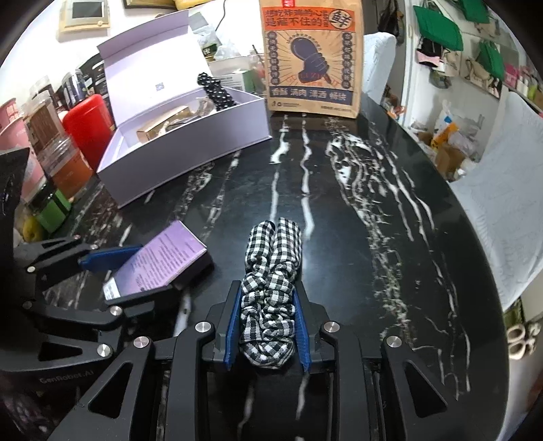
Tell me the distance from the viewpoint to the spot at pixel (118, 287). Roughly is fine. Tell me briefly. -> Around 5 in.
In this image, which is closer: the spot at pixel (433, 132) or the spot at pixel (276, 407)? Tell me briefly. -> I'd say the spot at pixel (276, 407).
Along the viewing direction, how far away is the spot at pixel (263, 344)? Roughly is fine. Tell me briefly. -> 3 in or so.
